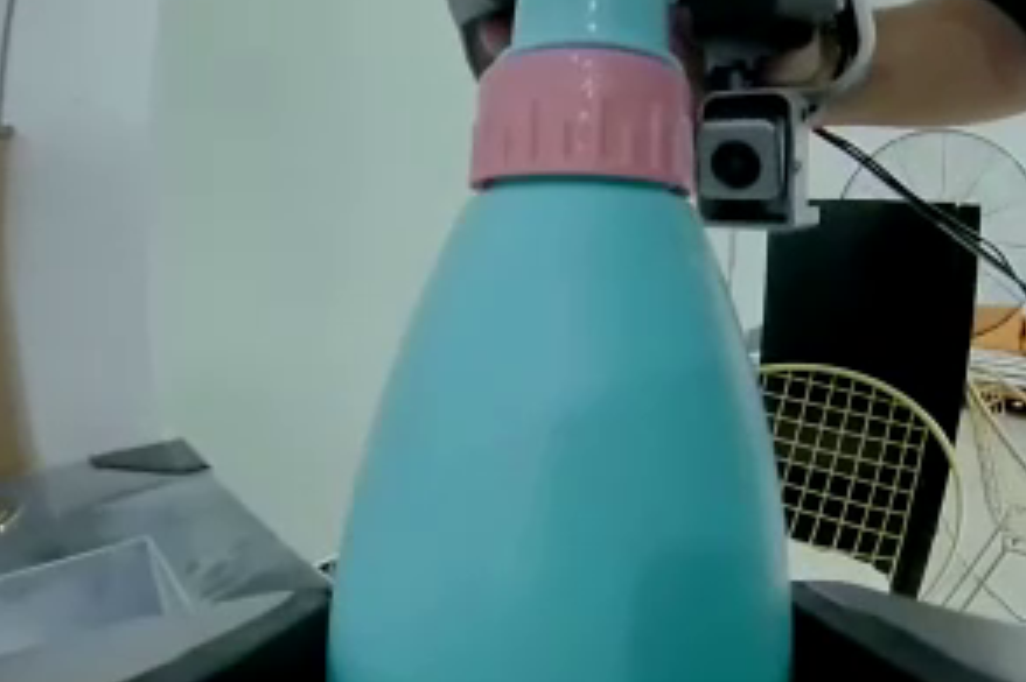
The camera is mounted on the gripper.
The maximum extent of the pink collar at 586,117 is roughly 35 millimetres.
The teal plastic spray bottle at 572,592 appears at a camera distance of 62 millimetres.
